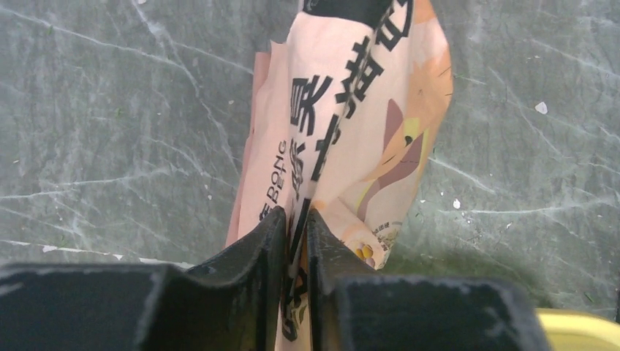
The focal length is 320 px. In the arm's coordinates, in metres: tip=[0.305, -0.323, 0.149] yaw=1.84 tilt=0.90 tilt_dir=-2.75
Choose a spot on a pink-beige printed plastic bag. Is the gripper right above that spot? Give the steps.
Pink-beige printed plastic bag: at (324, 107)
Going straight down, the gripper lands at: (296, 214)
Gap right in the picture: about 0.016 m
Gap up in the picture: about 0.043 m
Picture right, in the arm's axes = (cos(yaw), sin(yaw)) = (cos(1.84), sin(1.84)) = (-0.266, 0.964)
Picture up, in the arm's axes = (-sin(yaw), cos(yaw)) = (-0.964, -0.266)
Move = gap right * picture right + gap up * picture up = 0.016 * (-0.266, 0.964) + 0.043 * (-0.964, -0.266) = (-0.046, 0.004) m
Target = tip + move = (0.305, -0.323) + (-0.046, 0.004) = (0.259, -0.319) m
Distance to move = sqrt((-0.046)^2 + 0.004^2) = 0.046 m
Lined up (within 0.02 m)? 0.046 >= 0.02, so no
